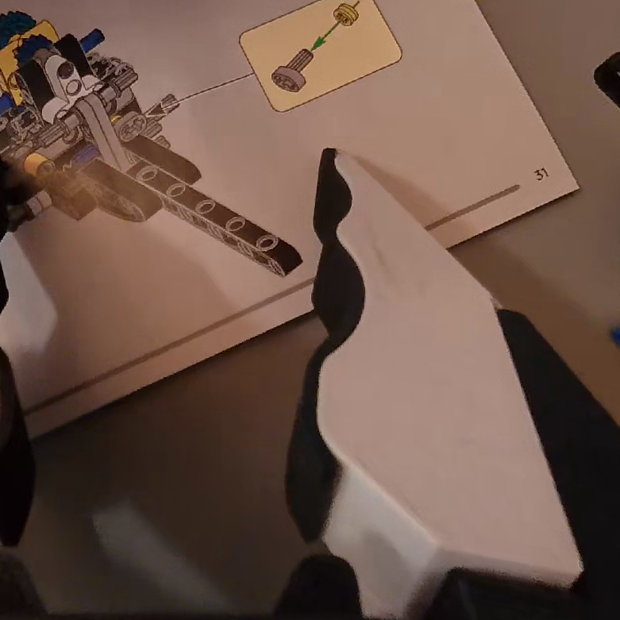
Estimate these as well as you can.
(1) Let me know the depth of point column 0, row 359. Report lengths in centimeters. Reply in plain English.
Solution: Around 8.0cm.
(2) Find the distance between point column 108, row 329 and the camera. Report lengths in centimeters. Reply in plain English.
Solution: Depth: 13.9cm.
(3) I'm checking: point column 552, row 66 further than 30cm from the camera?
Solution: no
(4) How far off is point column 481, row 232 from whoever took this picture, in centimeters? Reply in plain English.
Solution: About 16.1cm from the camera.
(5) camera to point column 203, row 74 distance pls
Report lengths in centimeters. Reply in plain English.
Solution: Roughly 14.8cm.
(6) Point column 203, row 74 is how far from point column 108, row 329, in centimeters? Reply in plain English.
Solution: Just about 6.6cm.
